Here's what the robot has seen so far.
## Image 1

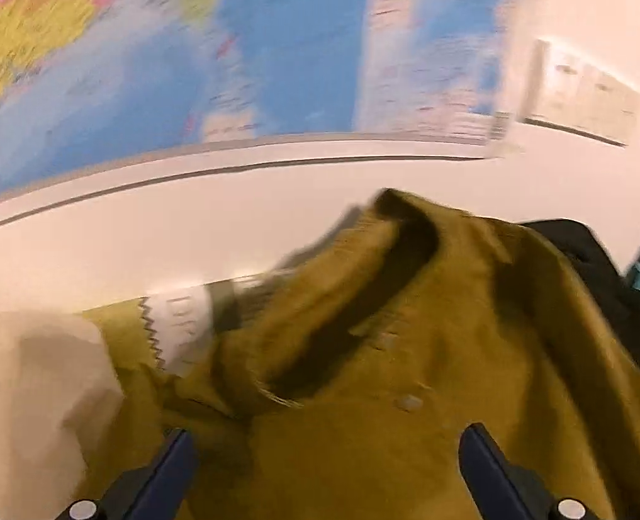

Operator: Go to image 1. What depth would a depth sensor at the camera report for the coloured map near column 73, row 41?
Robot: The coloured map near column 73, row 41 appears at a camera distance of 16 cm.
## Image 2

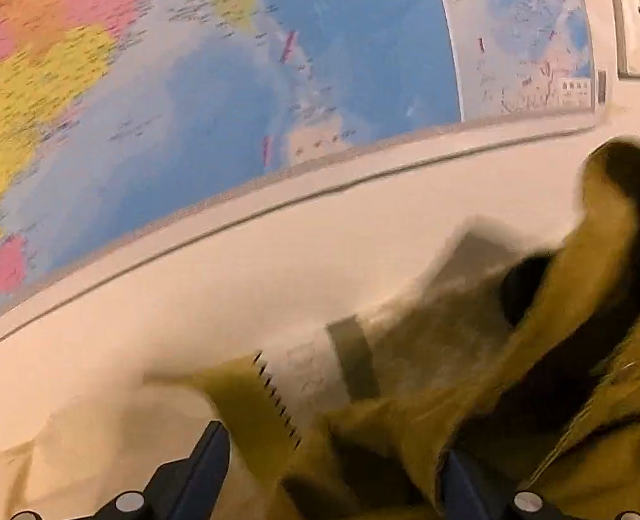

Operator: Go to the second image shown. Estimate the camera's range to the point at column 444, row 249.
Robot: From where the picture was taken, the point at column 444, row 249 is about 26 cm away.
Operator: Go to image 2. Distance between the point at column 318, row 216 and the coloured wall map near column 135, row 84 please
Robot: Going straight from the point at column 318, row 216 to the coloured wall map near column 135, row 84 covers 12 cm.
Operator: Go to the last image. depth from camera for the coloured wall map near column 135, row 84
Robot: The estimated depth of the coloured wall map near column 135, row 84 from the camera is 16 cm.
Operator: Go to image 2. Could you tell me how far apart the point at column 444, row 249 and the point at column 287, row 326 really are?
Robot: The segment joining the point at column 444, row 249 and the point at column 287, row 326 has a length of 12 cm.
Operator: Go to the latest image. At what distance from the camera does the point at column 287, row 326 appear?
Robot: Seen from the camera, the point at column 287, row 326 lies at a depth of 24 cm.
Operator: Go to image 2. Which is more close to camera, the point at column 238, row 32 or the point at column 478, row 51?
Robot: Of the point at column 238, row 32 and the point at column 478, row 51, the one in front from the camera's view is the point at column 238, row 32.
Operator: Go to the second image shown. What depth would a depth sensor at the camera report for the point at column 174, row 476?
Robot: By my estimate, the point at column 174, row 476 is 8 cm from the camera.
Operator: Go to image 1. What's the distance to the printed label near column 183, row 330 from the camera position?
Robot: The z-distance from the camera to the printed label near column 183, row 330 is 27 cm.
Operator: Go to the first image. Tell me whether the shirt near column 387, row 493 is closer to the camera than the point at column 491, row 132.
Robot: yes
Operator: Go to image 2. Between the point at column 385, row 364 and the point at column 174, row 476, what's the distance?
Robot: The real-world distance between the point at column 385, row 364 and the point at column 174, row 476 is approximately 20 cm.
